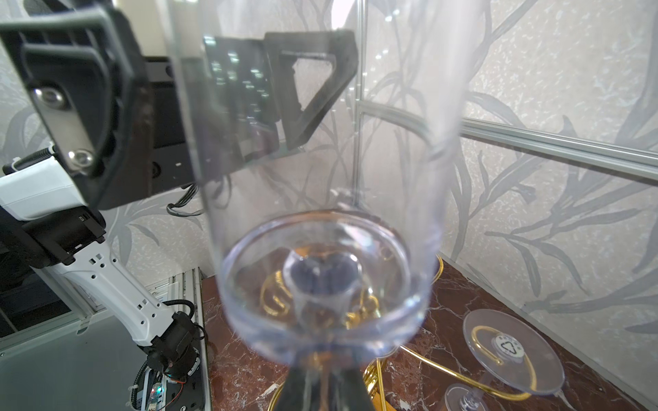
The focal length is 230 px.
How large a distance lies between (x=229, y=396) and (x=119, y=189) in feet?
1.822

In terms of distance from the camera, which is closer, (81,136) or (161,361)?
(81,136)

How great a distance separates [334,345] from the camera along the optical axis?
0.268 feet

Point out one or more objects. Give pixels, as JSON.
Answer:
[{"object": "bowl", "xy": [320, 277]}]

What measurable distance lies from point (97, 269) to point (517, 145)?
80.2 centimetres

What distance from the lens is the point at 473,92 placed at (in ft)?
1.852

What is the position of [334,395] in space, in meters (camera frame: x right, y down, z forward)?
(0.004, 0.049, 0.065)

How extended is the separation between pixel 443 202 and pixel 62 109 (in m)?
0.806

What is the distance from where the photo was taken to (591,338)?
0.495 m

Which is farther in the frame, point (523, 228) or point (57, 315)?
point (57, 315)

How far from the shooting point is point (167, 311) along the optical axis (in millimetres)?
453

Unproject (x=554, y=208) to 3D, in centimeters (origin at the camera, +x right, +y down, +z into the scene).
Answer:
(49.5, 0.2, 48.8)

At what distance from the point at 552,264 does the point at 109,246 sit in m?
0.890

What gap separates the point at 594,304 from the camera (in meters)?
0.475

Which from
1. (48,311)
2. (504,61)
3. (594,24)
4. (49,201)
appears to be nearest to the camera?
(49,201)

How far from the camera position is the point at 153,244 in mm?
702

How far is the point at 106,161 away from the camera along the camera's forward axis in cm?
8.2

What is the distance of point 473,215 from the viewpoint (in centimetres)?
65.4
